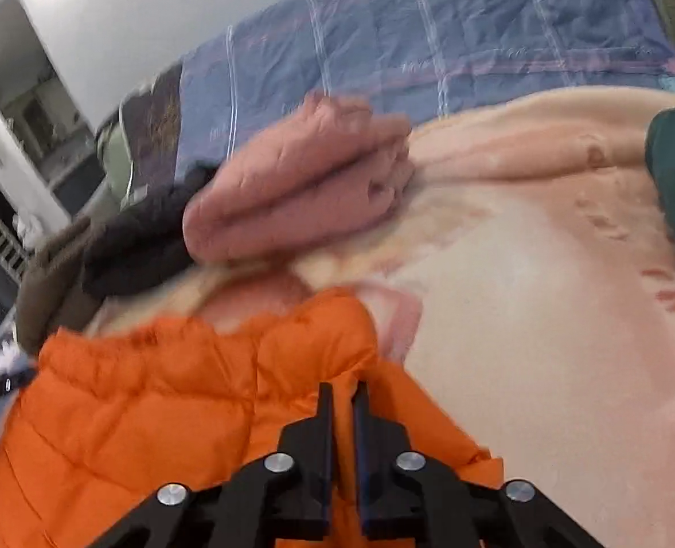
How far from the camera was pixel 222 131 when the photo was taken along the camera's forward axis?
986 millimetres

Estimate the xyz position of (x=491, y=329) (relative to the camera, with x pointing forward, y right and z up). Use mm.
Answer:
(199, 94, -33)

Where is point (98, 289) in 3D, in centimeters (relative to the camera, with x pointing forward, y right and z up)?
(41.4, -33.6, -1.4)

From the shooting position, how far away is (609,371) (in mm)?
144

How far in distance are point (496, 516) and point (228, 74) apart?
121.7 cm

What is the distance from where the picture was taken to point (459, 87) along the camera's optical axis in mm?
717

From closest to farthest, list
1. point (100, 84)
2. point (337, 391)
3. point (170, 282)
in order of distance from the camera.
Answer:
point (337, 391), point (170, 282), point (100, 84)

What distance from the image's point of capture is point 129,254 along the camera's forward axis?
0.41m

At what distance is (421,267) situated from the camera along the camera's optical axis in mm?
263

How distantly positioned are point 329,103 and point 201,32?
3.704 ft

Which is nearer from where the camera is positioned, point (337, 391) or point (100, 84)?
point (337, 391)

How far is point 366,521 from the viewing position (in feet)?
0.20

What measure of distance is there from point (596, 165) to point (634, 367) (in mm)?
336

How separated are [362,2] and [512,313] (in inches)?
38.43

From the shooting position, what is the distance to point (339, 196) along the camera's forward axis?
312 millimetres

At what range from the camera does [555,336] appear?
0.17 metres

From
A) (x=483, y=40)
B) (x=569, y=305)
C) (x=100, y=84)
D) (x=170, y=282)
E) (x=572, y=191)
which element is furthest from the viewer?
(x=100, y=84)

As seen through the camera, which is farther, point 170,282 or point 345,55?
point 345,55

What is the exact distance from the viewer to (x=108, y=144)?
1310 millimetres

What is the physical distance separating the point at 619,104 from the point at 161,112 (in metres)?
1.39

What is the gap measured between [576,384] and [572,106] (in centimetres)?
45.0

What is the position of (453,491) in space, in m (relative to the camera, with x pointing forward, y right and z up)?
(0.062, 0.025, -0.046)

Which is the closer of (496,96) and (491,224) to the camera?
(491,224)
